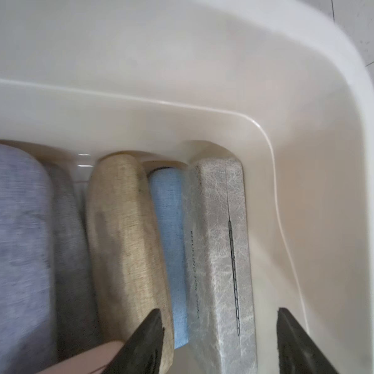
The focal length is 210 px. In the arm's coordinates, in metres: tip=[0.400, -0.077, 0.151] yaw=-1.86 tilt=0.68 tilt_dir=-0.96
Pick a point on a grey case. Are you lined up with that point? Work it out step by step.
Grey case: at (217, 242)
Where the gripper would land if lowered vertically: (166, 265)
Offset right in the picture ~ 0.021 m
Offset up in the picture ~ 0.025 m
Picture right, in the arm's axes = (cos(yaw), sin(yaw)) = (cos(-1.86), sin(-1.86)) = (-0.285, -0.958)
Picture up, in the arm's axes = (-sin(yaw), cos(yaw)) = (0.958, -0.285)
Move = offset right * picture right + offset up * picture up = 0.021 * (-0.285, -0.958) + 0.025 * (0.958, -0.285) = (0.018, -0.027) m
Target = tip + move = (0.400, -0.077) + (0.018, -0.027) = (0.418, -0.104) m
Distance to move = sqrt(0.018**2 + (-0.027)**2) = 0.032 m
Lined up (within 0.02 m)? 0.032 >= 0.02, so no
